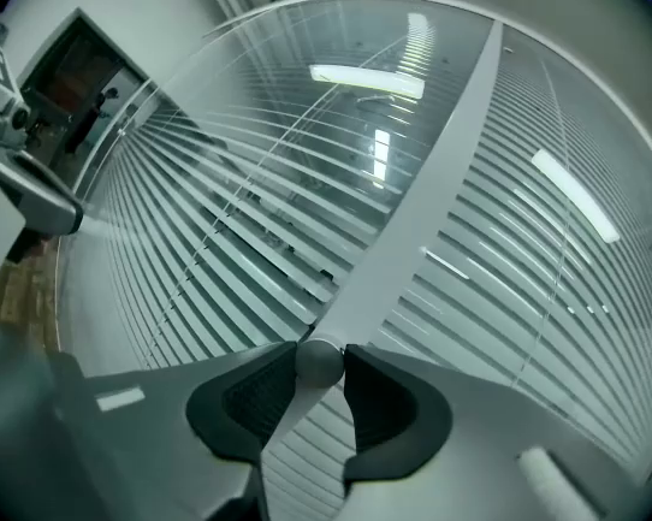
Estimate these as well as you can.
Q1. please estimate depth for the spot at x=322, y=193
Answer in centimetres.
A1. 17.2

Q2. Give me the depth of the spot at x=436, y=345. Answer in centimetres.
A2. 11.8

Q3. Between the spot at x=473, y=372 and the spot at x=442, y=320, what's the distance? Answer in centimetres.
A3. 5.2

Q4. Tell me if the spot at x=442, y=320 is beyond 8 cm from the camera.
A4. Yes.

